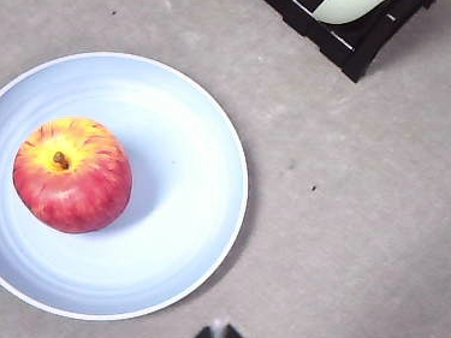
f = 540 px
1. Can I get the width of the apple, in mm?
74 mm wide.
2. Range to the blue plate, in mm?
Close to 405 mm.
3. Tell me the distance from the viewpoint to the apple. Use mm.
The depth is 329 mm.
